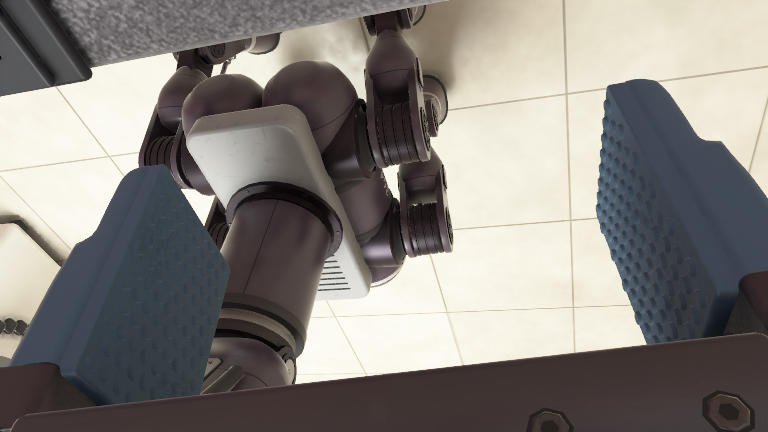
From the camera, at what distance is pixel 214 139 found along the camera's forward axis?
81.8cm

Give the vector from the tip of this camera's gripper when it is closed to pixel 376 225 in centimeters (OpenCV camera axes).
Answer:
(-1.5, 2.3, 86.6)

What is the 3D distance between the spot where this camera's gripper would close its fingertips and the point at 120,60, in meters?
0.378

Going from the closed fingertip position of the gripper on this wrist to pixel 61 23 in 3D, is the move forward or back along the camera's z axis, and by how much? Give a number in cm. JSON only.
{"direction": "forward", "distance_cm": 27.4}

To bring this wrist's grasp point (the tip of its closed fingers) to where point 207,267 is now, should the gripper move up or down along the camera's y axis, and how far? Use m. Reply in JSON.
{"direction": "down", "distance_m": 0.019}

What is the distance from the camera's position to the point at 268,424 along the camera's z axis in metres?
0.067

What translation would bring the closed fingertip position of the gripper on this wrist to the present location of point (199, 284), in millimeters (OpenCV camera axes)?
(-45, 22, -1)

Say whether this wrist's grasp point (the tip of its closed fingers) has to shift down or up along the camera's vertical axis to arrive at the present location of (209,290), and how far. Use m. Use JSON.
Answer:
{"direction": "down", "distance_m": 0.024}

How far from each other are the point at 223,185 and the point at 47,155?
1.194m

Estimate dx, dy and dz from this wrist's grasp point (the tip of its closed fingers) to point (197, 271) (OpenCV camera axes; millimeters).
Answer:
(-46, 19, 1)

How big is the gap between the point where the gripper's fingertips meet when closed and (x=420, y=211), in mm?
884

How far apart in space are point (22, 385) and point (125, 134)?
1.739 metres

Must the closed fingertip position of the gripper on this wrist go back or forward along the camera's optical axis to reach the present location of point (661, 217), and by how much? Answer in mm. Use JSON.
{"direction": "back", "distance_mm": 40}

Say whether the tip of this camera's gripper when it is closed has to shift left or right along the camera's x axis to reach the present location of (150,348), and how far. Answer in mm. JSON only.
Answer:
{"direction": "left", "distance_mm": 47}

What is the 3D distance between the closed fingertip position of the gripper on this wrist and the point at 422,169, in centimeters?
91.3

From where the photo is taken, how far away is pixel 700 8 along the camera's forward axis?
1181mm

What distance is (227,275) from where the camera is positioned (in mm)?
148

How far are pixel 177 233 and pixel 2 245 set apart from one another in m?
2.188

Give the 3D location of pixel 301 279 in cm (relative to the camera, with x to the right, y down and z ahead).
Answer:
(-11.8, 9.1, 79.9)

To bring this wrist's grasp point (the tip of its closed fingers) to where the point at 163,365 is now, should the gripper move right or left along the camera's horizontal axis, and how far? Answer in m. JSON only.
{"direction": "left", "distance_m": 0.046}
